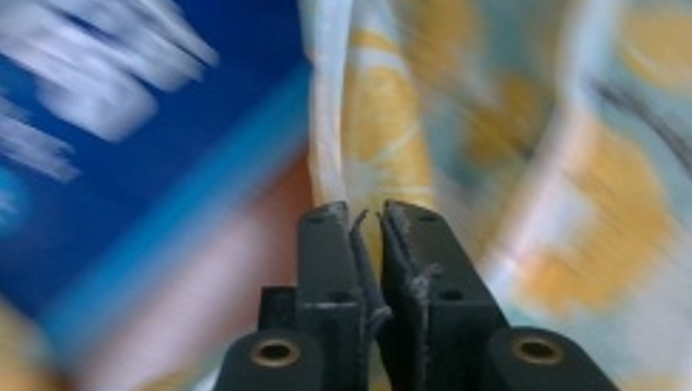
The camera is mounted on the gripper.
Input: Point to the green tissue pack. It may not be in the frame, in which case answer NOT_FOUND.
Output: NOT_FOUND
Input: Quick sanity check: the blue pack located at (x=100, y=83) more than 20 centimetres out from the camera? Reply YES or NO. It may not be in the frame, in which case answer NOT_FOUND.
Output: NO
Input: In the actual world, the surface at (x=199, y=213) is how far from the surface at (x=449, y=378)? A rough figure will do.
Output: Between the surface at (x=199, y=213) and the surface at (x=449, y=378), the distance is 8 centimetres.
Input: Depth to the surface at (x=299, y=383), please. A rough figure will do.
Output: The z-distance from the camera to the surface at (x=299, y=383) is 6 centimetres.
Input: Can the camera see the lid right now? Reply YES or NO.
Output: NO
